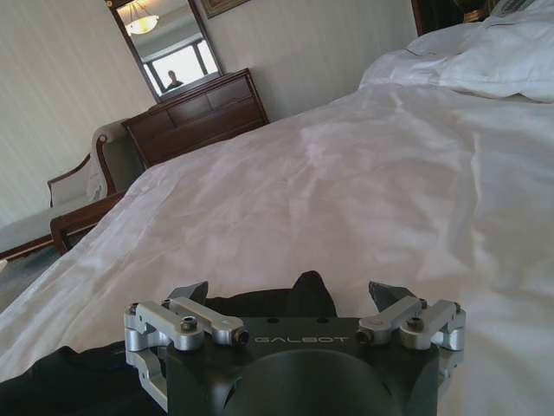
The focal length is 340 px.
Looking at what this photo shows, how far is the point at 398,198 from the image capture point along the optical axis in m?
0.46

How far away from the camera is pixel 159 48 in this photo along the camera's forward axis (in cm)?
304.8

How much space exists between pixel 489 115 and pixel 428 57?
1.974 feet

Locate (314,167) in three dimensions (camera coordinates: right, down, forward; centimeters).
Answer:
(8.2, -8.4, 66.4)

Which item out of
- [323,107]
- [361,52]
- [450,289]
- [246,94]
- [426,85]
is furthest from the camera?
[361,52]

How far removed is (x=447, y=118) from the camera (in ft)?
2.12

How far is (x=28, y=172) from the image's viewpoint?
3461 mm

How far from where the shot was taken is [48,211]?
3371 millimetres

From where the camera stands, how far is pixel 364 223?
0.44 m

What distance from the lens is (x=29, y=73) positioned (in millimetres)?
3116

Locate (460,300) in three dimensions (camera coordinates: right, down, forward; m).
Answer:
(0.155, 0.074, 0.279)

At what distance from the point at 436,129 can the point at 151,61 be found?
3.10 meters

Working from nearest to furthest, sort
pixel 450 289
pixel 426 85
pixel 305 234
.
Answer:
pixel 450 289 → pixel 305 234 → pixel 426 85

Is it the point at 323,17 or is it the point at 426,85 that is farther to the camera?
the point at 323,17

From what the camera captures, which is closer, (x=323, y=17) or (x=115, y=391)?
(x=115, y=391)

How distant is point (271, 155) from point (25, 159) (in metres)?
3.56

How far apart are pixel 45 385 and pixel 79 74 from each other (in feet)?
11.61

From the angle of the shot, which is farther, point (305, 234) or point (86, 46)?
point (86, 46)

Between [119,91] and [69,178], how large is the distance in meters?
1.02

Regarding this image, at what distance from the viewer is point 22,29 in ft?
9.79

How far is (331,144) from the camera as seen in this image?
0.73 m

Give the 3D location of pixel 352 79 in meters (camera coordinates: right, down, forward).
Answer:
(0.768, -1.267, 3.253)

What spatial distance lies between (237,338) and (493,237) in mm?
305
